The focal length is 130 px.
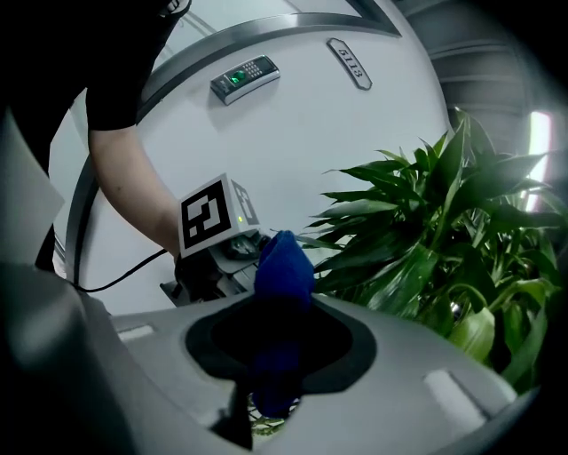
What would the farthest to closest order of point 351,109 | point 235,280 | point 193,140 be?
point 351,109
point 193,140
point 235,280

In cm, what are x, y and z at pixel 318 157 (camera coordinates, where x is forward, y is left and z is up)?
(39.8, -10.8, 22.3)

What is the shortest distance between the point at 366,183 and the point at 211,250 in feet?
1.929

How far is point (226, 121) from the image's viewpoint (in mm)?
294

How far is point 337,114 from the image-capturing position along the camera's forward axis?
363 millimetres

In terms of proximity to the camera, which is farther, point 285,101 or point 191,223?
point 285,101

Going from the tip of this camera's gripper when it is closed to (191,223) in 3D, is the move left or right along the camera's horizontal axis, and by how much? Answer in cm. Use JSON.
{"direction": "left", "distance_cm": 8.0}

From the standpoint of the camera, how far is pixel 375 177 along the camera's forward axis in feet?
0.646

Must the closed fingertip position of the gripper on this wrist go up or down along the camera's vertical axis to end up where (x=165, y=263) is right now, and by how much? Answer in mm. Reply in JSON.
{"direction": "down", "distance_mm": 71}

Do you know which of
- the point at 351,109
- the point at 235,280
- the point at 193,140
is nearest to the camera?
the point at 235,280

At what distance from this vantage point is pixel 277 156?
36.5 cm

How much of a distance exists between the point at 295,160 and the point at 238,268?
0.367 m

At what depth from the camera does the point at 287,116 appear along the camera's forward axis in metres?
0.332

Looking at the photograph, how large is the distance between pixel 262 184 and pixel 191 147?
0.751ft

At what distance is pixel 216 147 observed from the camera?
1.022ft

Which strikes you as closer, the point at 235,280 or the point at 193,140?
the point at 235,280

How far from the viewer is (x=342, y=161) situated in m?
0.426

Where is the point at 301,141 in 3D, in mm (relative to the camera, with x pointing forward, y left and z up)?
(368, -51, 260)

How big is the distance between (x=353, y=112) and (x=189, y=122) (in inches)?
21.40

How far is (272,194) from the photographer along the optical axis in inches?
15.64

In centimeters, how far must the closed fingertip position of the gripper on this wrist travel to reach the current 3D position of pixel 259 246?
6.3

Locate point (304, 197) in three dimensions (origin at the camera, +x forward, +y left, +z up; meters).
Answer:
(0.432, -0.067, 0.095)

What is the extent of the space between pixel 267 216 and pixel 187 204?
0.992ft

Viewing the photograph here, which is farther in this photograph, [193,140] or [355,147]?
[355,147]

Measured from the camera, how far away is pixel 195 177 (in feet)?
1.053

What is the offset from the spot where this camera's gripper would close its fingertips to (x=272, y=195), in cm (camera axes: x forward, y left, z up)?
(29.3, 2.8, 14.9)

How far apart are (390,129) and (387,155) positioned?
32.1cm
